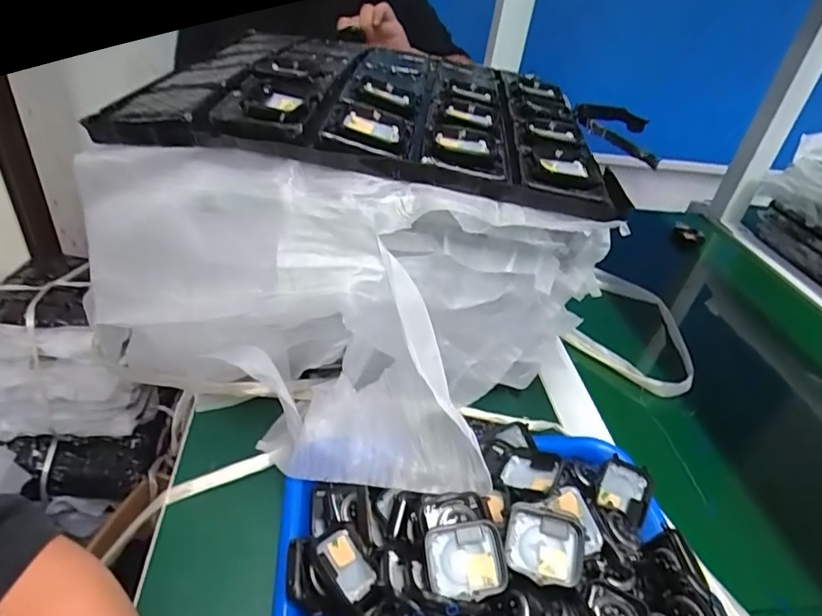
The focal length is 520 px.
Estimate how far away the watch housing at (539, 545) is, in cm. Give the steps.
Edges: (542, 507), (542, 586)
True size ≈ 4.5 cm
Size in pixels = 586 - 507 = 79 px
Depth = focal length · true size / size in pixels = 520 · 4.5 / 79 = 29.6 cm
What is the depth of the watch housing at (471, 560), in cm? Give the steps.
Edges: (426, 563), (506, 564)
True size ≈ 4.4 cm
Size in pixels = √((506 - 426)² + (564 - 563)²) = 80 px
Depth = focal length · true size / size in pixels = 520 · 4.4 / 80 = 28.6 cm
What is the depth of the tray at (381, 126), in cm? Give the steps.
Edges: (81, 119), (611, 200)
True size ≈ 43.7 cm
Size in pixels = √((611 - 81)² + (200 - 119)²) = 536 px
Depth = focal length · true size / size in pixels = 520 · 43.7 / 536 = 42.4 cm
